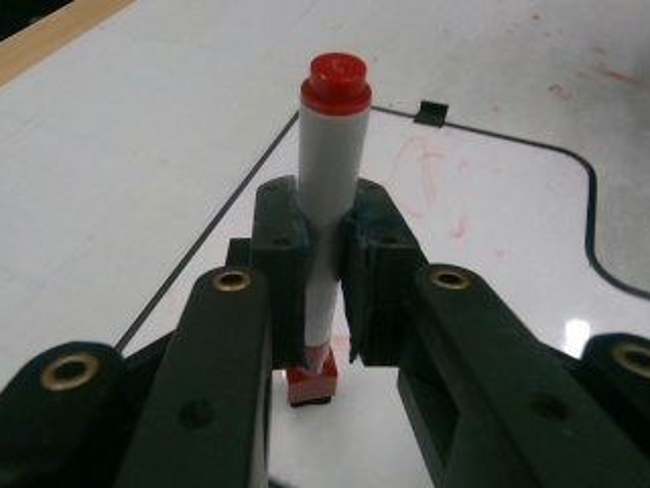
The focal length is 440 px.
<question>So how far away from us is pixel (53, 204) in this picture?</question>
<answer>The estimated depth of pixel (53, 204) from the camera is 8.5 in.</answer>
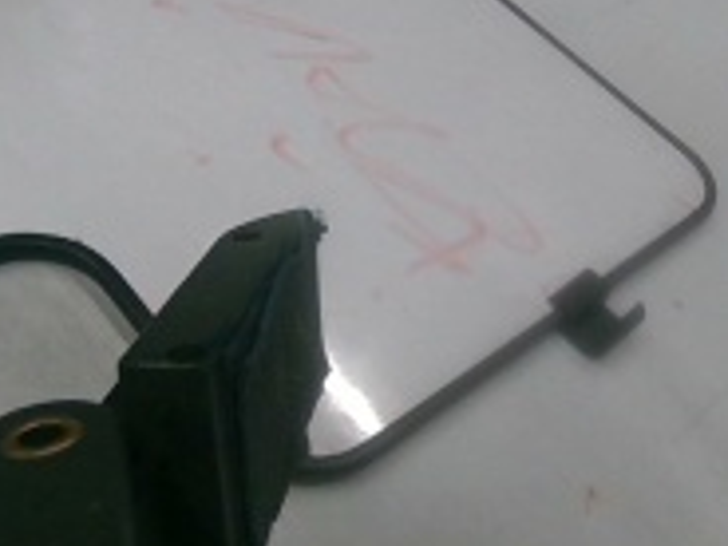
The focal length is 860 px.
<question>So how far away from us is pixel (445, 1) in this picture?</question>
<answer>The estimated depth of pixel (445, 1) from the camera is 10.7 in.</answer>
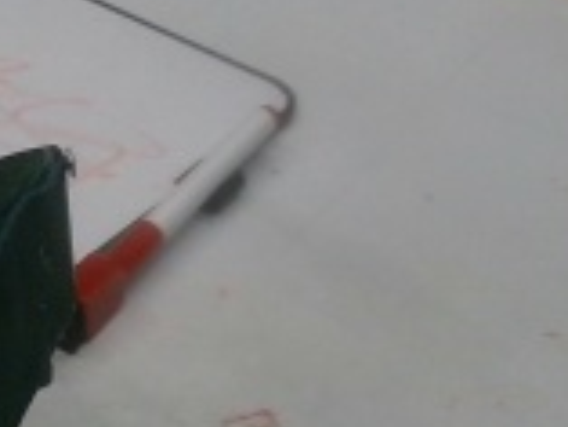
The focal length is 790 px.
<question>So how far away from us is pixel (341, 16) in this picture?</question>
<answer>The estimated depth of pixel (341, 16) from the camera is 15.2 in.</answer>
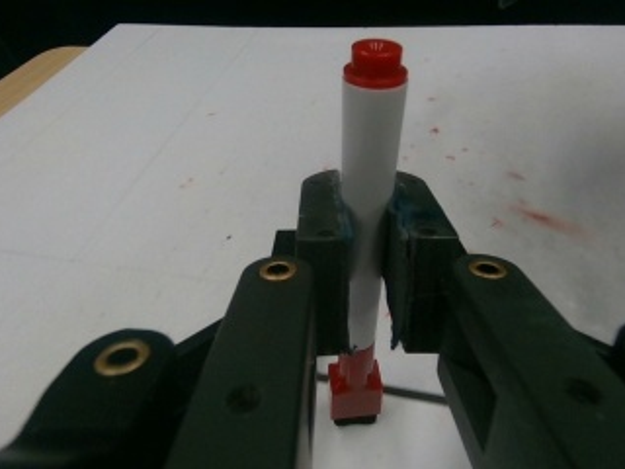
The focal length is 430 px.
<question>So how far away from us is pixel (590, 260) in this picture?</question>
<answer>The estimated depth of pixel (590, 260) from the camera is 7.1 in.</answer>
